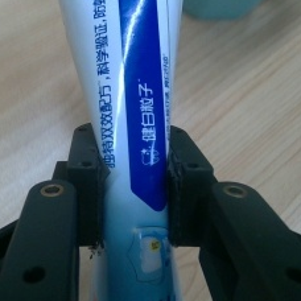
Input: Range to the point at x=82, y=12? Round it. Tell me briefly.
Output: Depth: 3 inches.
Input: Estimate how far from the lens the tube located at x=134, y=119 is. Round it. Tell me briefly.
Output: 3 inches from the camera.
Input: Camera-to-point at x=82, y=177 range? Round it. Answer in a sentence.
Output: The depth is 3 inches.
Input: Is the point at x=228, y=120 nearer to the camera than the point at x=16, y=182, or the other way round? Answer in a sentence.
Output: The point at x=16, y=182 is closer to the camera.
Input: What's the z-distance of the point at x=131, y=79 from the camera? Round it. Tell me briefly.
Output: Around 3 inches.
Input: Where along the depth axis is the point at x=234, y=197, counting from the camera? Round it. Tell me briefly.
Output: Estimated at 3 inches.
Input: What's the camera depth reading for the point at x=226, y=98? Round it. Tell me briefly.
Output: Roughly 8 inches.
